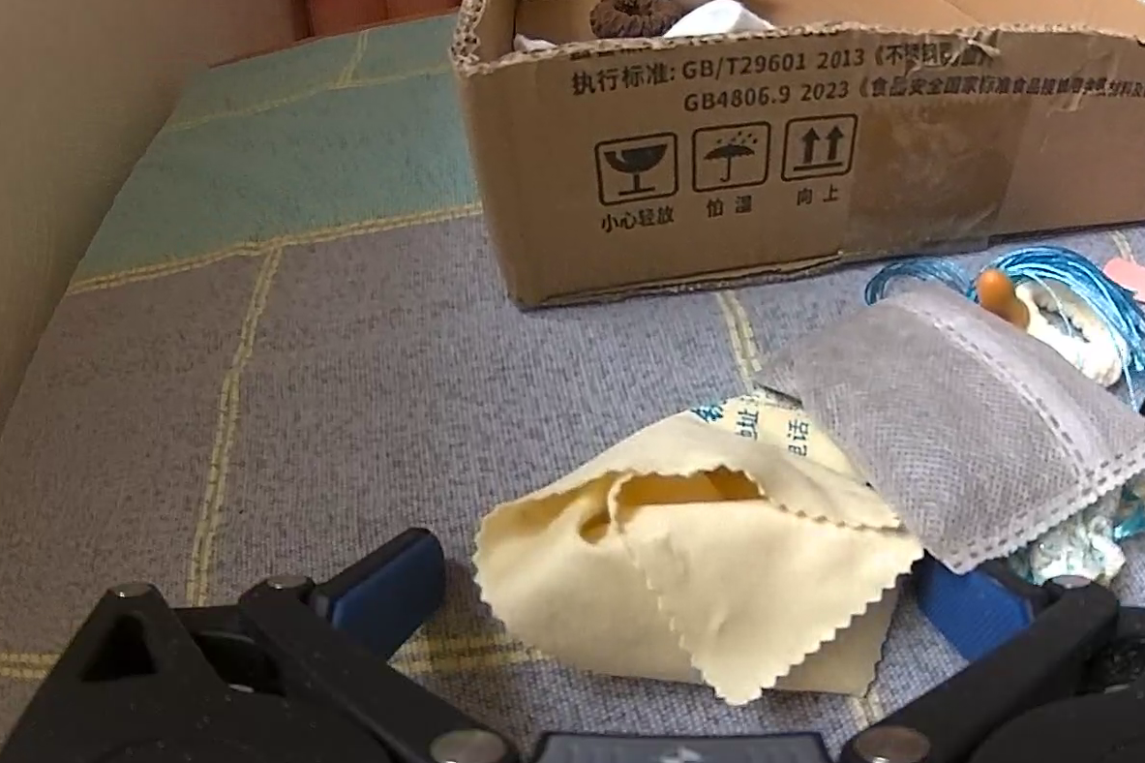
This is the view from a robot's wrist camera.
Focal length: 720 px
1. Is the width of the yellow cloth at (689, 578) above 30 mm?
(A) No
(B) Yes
B
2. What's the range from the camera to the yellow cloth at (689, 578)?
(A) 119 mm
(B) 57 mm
A
